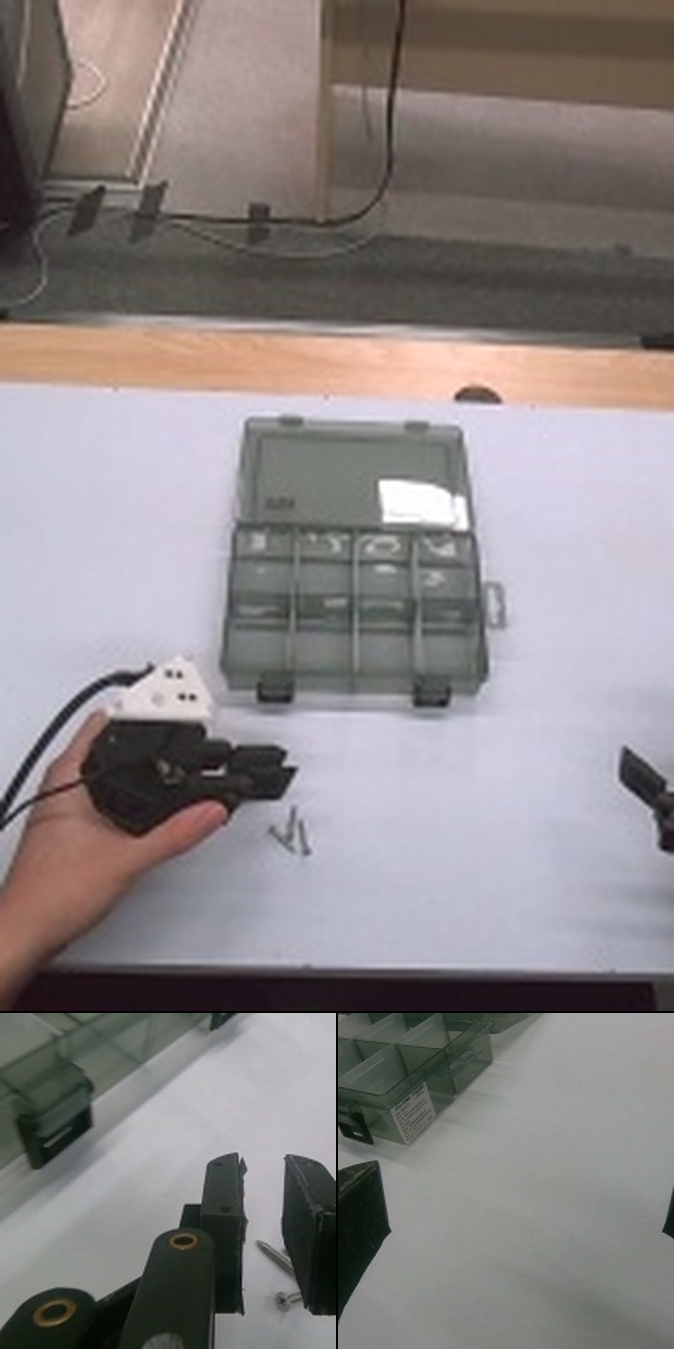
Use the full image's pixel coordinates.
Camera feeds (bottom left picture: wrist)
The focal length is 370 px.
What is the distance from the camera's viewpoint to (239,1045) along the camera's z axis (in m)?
0.200

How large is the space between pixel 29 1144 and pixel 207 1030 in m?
0.124

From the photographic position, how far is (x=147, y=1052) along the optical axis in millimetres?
166

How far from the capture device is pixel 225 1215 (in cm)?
7.5

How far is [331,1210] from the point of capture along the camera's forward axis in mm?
73

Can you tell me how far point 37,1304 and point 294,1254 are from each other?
0.060 meters

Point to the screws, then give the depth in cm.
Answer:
(276, 1257), 13.5 cm

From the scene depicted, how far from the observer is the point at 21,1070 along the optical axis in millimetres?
107

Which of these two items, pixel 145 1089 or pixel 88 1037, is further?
pixel 145 1089

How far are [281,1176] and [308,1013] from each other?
0.463ft

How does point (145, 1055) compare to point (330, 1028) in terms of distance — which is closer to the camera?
point (145, 1055)

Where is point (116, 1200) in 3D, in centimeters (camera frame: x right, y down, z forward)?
(-1.8, 0.7, 13.9)

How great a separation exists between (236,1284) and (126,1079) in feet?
0.391

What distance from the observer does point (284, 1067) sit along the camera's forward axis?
0.199 metres

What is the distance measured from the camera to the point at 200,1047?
192mm

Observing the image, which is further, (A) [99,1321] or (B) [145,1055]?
(B) [145,1055]

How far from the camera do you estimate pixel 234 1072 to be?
0.617 ft

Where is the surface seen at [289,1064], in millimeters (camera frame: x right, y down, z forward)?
(70, -67, 201)
